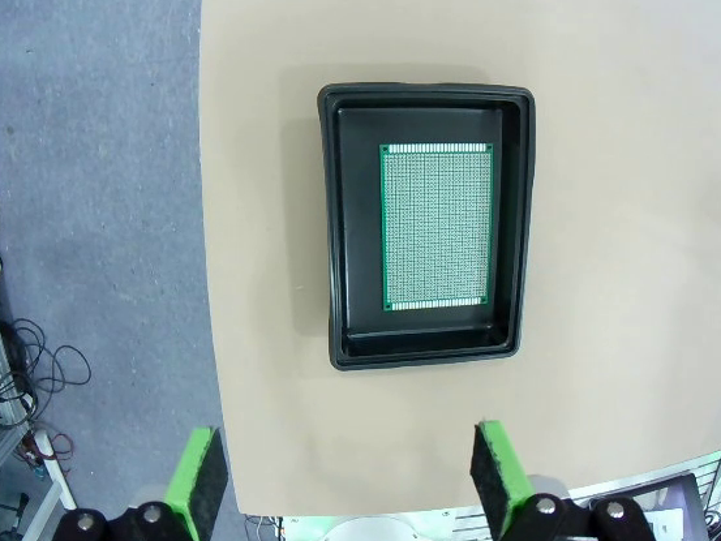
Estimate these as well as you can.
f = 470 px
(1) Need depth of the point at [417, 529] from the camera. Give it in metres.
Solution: The depth is 0.591 m.
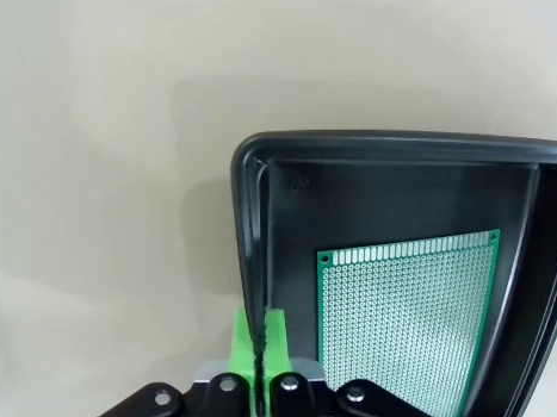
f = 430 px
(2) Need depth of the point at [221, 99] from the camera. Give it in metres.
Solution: The depth is 0.140 m.
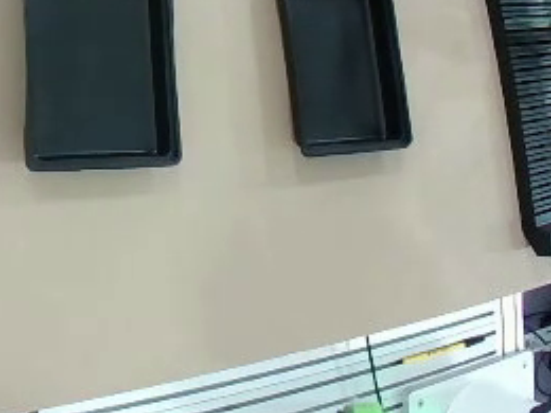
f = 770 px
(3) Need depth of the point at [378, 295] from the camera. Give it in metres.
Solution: The depth is 0.807 m.
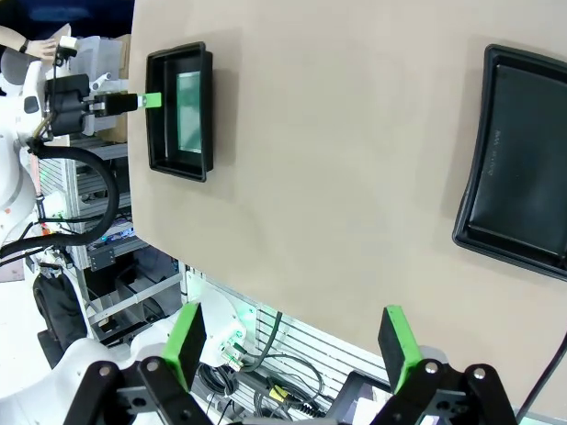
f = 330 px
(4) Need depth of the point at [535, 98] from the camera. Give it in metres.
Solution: The depth is 0.229 m.
